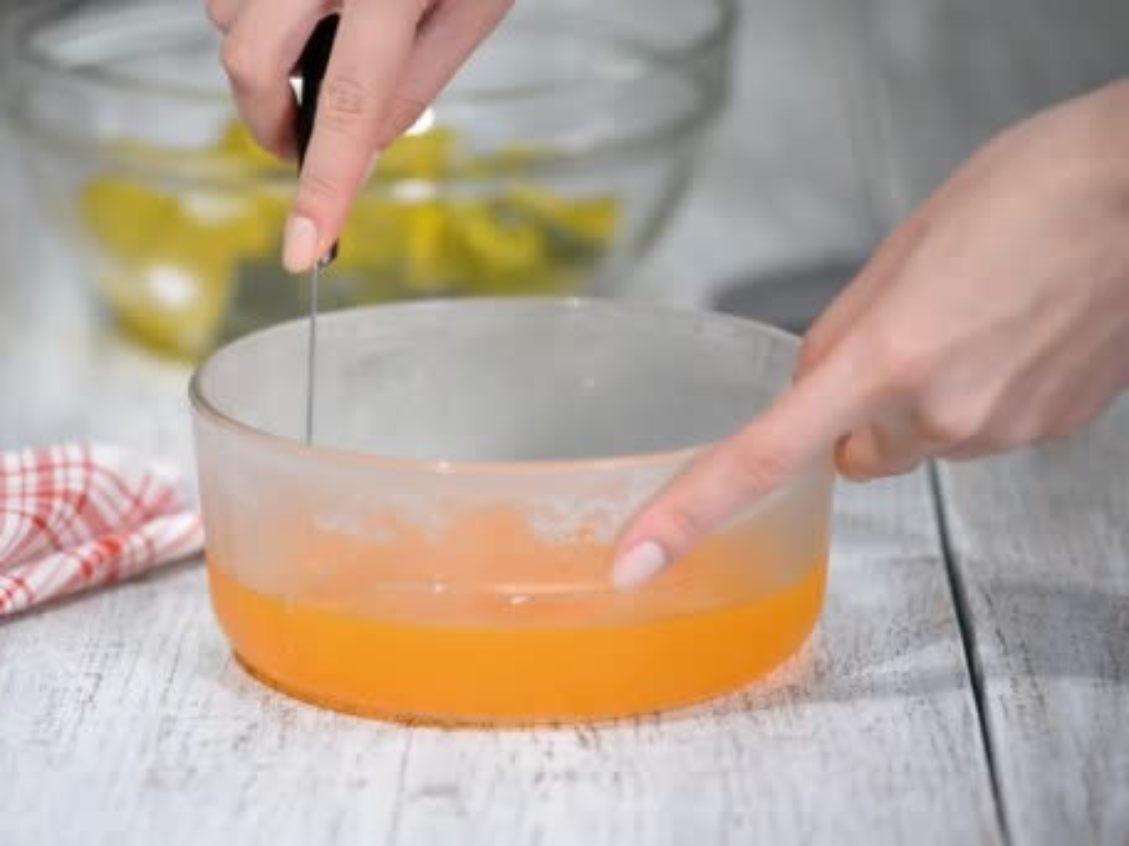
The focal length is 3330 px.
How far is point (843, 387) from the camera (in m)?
0.836
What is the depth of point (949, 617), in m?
0.987
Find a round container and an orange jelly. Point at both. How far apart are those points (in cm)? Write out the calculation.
Round container: at (493, 508), depth ≈ 88.3 cm
Orange jelly: at (511, 622), depth ≈ 88.7 cm
Difference across the image ≈ 3.1 cm
Depth difference = 88.7 - 88.3 = 0.4 cm
Distance = √(difference across the image² + depth difference²) = √(3.1² + 0.4²) = 3.1 cm
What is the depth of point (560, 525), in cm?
88.6
